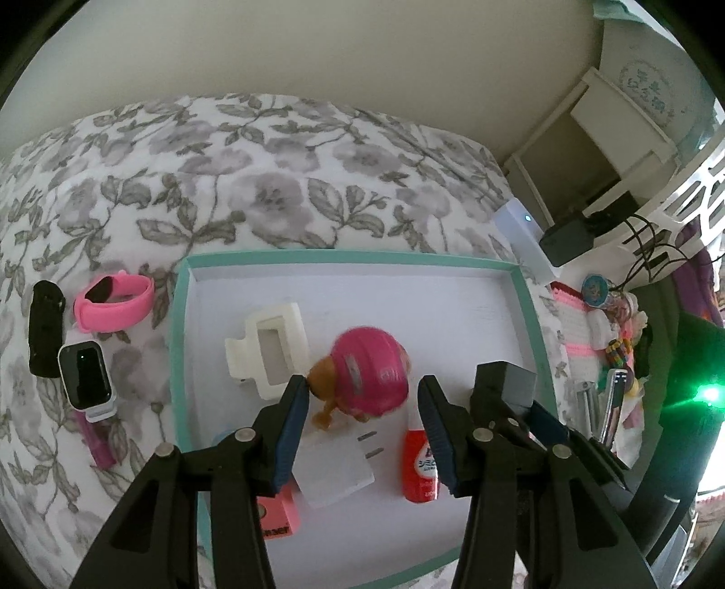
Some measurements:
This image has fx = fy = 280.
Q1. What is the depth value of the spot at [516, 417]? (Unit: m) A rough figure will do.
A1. It's 0.13 m away.

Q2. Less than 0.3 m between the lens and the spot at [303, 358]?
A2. Yes

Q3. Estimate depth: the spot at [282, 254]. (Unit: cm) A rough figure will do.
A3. It's roughly 17 cm from the lens.

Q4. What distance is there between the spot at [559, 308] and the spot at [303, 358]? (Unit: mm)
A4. Looks like 357 mm.

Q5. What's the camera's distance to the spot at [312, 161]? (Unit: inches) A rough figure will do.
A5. Estimated at 10 in.

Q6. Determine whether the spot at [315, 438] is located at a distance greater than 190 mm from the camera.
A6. No

